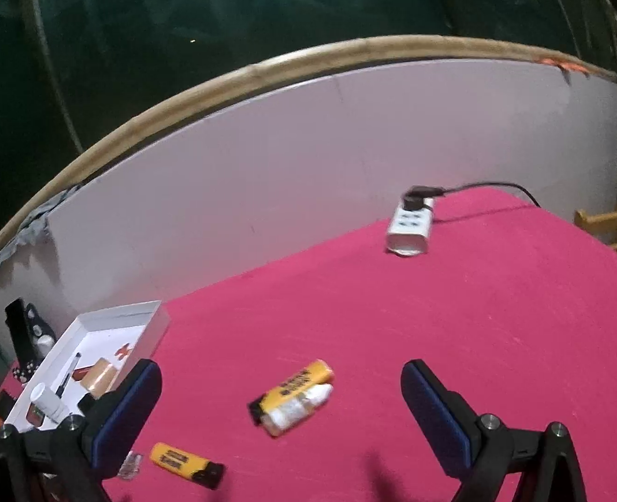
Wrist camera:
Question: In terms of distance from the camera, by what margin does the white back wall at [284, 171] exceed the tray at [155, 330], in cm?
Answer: Approximately 6.1cm

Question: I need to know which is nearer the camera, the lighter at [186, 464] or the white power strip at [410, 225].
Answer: The lighter

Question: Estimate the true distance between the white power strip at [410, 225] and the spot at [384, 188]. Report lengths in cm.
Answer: Approximately 10.7cm

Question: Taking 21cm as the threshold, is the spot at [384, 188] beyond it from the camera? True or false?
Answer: True

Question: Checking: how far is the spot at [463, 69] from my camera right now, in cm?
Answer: Approximately 38.1cm

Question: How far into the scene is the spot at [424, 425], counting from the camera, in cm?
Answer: Approximately 8.2cm

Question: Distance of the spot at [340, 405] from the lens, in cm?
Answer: Approximately 20.5cm

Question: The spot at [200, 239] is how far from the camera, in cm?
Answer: Approximately 42.2cm

